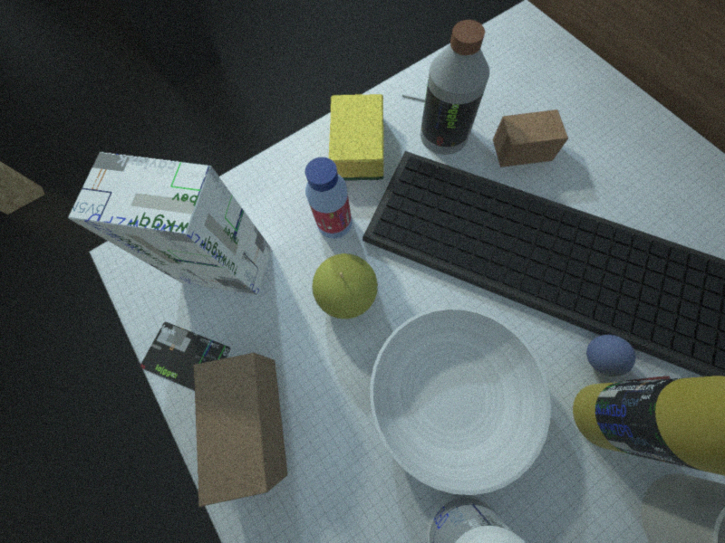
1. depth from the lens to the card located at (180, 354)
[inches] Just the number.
15.6
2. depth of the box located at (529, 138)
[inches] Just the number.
16.4
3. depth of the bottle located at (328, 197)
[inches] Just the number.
13.9
